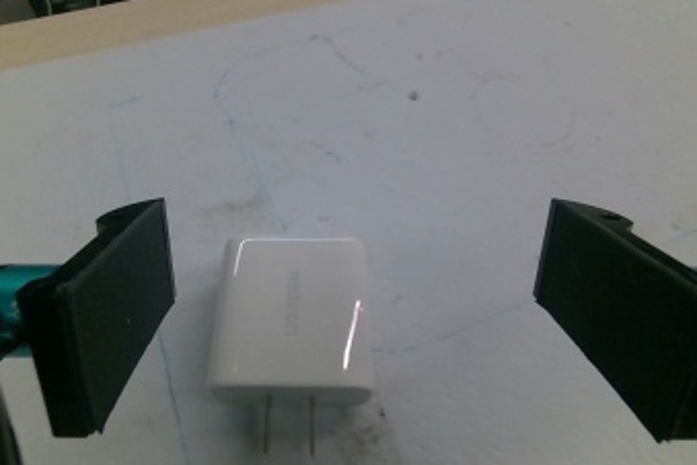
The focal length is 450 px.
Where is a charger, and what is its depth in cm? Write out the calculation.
Position in the image: (290, 350)
Opposite edges: (212, 345), (369, 345)
Size in pixels = 369 - 212 = 157 px
Real size: about 4.4 cm
Depth = focal length * real size / size in pixels = 450 * 4.4 / 157 = 12.6 cm
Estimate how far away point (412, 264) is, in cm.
17.3
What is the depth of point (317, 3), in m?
0.274
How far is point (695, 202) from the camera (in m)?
0.194
